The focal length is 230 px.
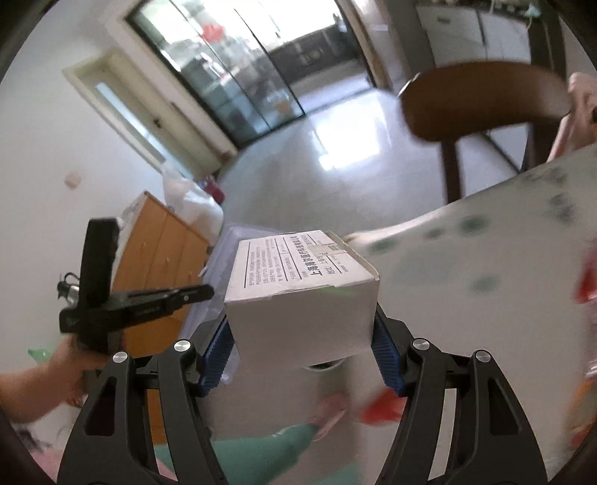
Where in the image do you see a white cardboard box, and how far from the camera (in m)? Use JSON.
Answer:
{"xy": [302, 299], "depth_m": 0.088}

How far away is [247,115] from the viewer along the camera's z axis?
7.060 ft

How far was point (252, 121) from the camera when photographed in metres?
2.22

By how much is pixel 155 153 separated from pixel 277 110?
1.34 metres

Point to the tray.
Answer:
(220, 276)

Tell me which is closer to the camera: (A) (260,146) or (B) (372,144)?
(B) (372,144)

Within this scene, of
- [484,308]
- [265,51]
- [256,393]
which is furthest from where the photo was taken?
[265,51]

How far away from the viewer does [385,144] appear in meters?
1.36

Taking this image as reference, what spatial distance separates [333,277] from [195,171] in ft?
8.23

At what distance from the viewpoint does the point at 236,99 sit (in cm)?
199.0

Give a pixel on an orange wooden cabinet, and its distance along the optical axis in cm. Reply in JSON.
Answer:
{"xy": [161, 254], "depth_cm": 103.9}

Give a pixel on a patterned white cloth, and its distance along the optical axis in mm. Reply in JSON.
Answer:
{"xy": [485, 284], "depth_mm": 163}

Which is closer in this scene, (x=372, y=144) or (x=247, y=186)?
(x=372, y=144)

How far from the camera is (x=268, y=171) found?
5.963 feet

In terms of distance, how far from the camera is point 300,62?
2123 mm

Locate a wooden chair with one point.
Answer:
(485, 101)

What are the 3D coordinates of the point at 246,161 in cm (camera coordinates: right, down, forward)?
(-55.4, -82.0, 213.3)

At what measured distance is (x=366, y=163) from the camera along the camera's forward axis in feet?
4.42

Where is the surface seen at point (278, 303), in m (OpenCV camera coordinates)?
(-0.009, 0.023, 0.087)

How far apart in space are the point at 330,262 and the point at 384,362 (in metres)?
0.05

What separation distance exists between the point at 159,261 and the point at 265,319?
46.44 inches

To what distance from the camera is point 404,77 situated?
50.47 inches
